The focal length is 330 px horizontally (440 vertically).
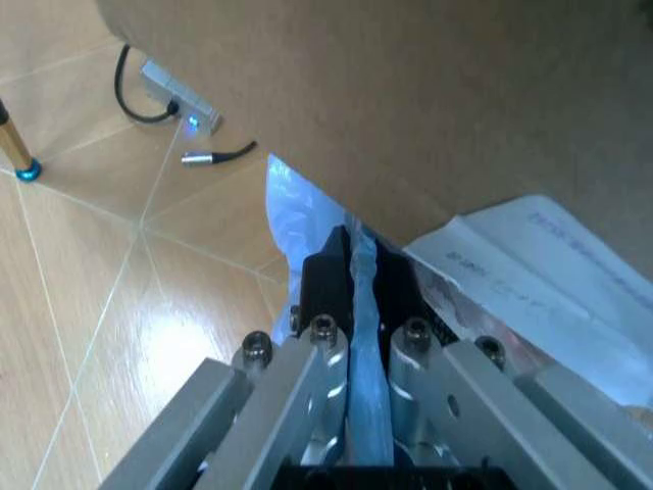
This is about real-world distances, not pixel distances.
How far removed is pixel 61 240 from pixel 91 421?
0.698 feet

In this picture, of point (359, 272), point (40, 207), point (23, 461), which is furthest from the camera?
point (40, 207)

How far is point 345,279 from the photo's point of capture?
109mm

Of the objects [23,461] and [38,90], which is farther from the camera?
[38,90]

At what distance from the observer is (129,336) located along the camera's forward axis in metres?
0.49

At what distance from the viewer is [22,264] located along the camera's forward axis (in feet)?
1.61

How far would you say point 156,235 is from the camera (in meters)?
0.54

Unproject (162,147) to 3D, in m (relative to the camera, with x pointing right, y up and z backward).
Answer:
(-0.287, 0.131, -0.581)

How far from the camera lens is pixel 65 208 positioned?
0.52 metres

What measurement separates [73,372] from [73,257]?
0.427 feet

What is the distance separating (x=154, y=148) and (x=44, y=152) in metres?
0.17

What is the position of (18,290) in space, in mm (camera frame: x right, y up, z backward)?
(-449, -47, -481)

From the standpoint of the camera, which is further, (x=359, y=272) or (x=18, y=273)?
(x=18, y=273)

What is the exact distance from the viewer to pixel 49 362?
46.6 centimetres

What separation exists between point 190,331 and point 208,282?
6.3cm

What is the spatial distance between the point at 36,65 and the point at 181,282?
0.39 meters

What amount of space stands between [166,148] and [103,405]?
321 mm

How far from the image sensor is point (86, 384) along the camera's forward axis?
469 millimetres

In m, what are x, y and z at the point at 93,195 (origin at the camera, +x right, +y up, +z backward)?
(-0.380, 0.063, -0.537)

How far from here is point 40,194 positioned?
521 mm

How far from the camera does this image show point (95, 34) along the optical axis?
2.005 feet

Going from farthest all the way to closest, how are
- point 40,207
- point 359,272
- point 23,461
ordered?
point 40,207 > point 23,461 > point 359,272

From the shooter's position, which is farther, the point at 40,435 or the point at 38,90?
the point at 38,90
